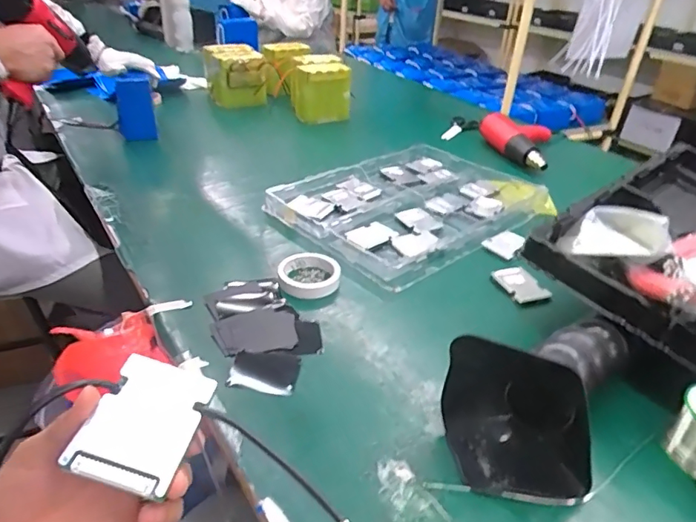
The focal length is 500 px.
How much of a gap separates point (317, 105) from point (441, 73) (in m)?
0.87

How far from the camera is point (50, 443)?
0.975 feet

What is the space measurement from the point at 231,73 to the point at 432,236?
0.82m

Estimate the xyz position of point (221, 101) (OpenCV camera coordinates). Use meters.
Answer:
(-0.373, -0.472, 1.466)

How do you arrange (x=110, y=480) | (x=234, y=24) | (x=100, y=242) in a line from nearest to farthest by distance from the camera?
(x=110, y=480), (x=100, y=242), (x=234, y=24)

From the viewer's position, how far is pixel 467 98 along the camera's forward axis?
172.6 centimetres

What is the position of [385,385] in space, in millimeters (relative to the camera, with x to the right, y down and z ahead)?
(44, 147, 585)

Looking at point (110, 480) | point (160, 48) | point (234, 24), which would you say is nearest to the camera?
point (110, 480)

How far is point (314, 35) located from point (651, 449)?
2.27m

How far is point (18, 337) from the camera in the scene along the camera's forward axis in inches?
53.09

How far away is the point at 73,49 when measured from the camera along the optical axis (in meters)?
0.88

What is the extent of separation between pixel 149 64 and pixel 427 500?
44.27 inches

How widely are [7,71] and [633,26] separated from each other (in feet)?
5.76

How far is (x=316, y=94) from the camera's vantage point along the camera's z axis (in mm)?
1342

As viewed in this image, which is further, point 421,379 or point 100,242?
point 100,242

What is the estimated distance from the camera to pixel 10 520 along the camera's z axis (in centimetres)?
29.6

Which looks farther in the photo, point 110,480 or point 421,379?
point 421,379

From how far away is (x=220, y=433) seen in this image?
0.51 meters

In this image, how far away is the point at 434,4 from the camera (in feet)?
7.96

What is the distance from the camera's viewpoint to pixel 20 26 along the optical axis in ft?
2.59

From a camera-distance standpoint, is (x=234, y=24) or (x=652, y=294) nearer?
(x=652, y=294)

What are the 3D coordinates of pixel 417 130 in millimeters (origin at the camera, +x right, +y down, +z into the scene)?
(245, -460, 1757)

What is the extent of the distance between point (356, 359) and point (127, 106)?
930 millimetres
